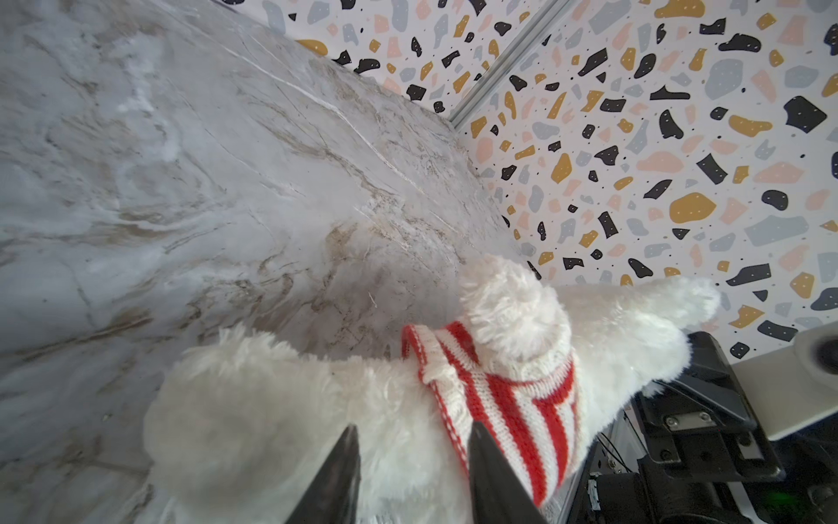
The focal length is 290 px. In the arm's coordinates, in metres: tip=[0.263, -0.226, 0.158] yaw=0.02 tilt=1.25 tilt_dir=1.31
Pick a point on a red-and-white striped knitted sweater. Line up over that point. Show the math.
Red-and-white striped knitted sweater: at (528, 413)
Spot straight below the gripper: (256, 491)
Gap right in the image ≈ 0.068 m
Gap up in the image ≈ 0.020 m
Image right, in the arm's axes = (cos(yaw), sin(yaw)) = (cos(0.02), sin(0.02)) = (1.000, 0.020)
Image up, in the arm's axes = (-sin(yaw), cos(yaw)) = (-0.020, 1.000)
Move = gap right · image right + gap up · image up = 0.068 · (1.000, 0.020) + 0.020 · (-0.020, 1.000) = (0.068, 0.021) m
Goal = tip + move = (0.263, -0.226) + (0.068, 0.021) = (0.331, -0.205) m
Length of the move = √(0.068² + 0.021²) = 0.071 m
Already lined up (within 0.02 m)? 0.071 ≥ 0.02, so no
